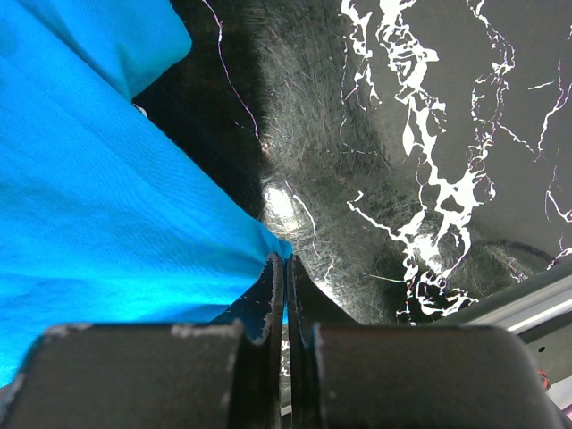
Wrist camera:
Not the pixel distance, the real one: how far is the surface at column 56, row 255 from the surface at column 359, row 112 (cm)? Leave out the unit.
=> 15.9
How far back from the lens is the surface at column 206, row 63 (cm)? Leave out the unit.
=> 15.5
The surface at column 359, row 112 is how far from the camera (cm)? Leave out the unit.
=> 17.8
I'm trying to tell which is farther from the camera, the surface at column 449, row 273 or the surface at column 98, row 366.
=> surface at column 449, row 273
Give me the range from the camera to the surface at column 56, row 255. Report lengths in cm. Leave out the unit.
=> 15.6
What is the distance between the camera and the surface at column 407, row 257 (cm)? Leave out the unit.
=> 22.4
